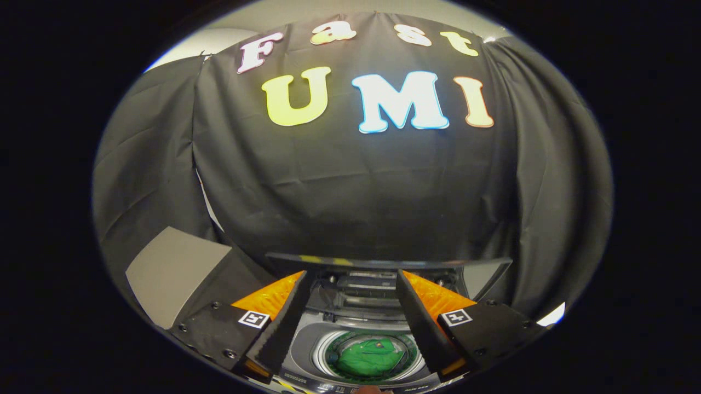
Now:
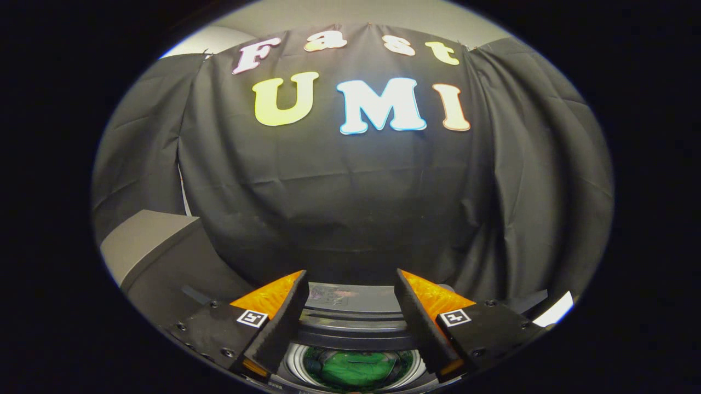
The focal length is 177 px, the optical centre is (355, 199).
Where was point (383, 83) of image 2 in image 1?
[401, 78]
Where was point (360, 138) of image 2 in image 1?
[380, 137]
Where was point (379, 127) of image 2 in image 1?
[399, 125]
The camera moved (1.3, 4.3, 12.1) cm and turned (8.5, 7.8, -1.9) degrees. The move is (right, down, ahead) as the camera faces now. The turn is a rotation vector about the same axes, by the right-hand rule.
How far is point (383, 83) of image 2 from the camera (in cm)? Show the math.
In image 1: (401, 78)
Lens distortion: too large to triangulate
Depth ≈ 51.7 cm
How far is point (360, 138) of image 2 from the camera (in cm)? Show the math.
In image 1: (380, 137)
Lens distortion: too large to triangulate
Depth ≈ 59.0 cm
